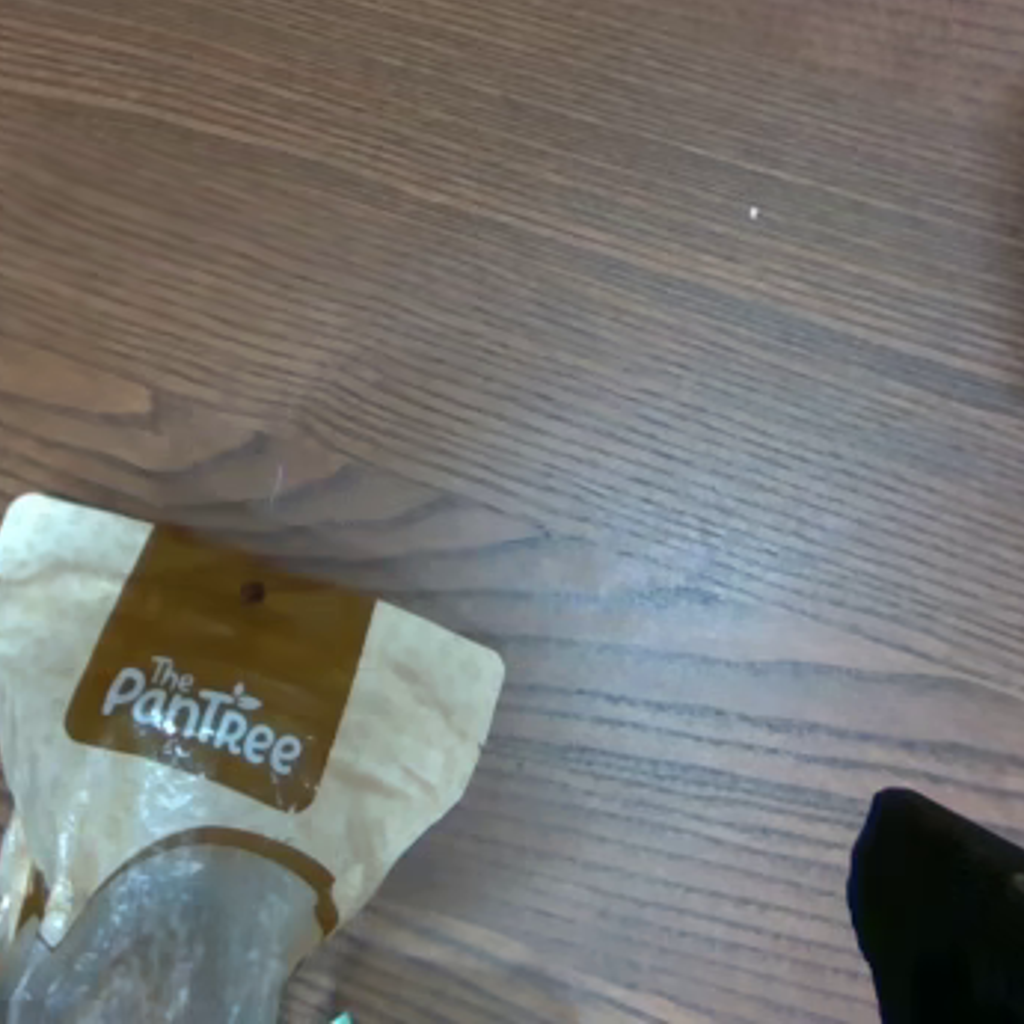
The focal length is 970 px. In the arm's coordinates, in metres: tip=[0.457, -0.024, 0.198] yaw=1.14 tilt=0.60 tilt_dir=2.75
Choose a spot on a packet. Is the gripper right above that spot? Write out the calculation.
Packet: pixel (241, 713)
Going straight down, the gripper lands at: (399, 704)
Gap right in the picture: about -0.040 m
Gap up in the picture: about -0.002 m
Picture right, in the arm's axes = (cos(yaw), sin(yaw)) = (cos(1.14), sin(1.14)) = (0.418, 0.909)
Picture up, in the arm's axes = (-sin(yaw), cos(yaw)) = (-0.909, 0.418)
Move = gap right * picture right + gap up * picture up = -0.040 * (0.418, 0.909) + (-0.002) * (-0.909, 0.418) = (-0.015, -0.037) m
New position = tip + move = (0.457, -0.024) + (-0.015, -0.037) = (0.442, -0.061) m
Distance to move = sqrt((-0.015)^2 + (-0.037)^2) = 0.040 m
Lined up (within 0.02 m)? 0.040 >= 0.02, so no
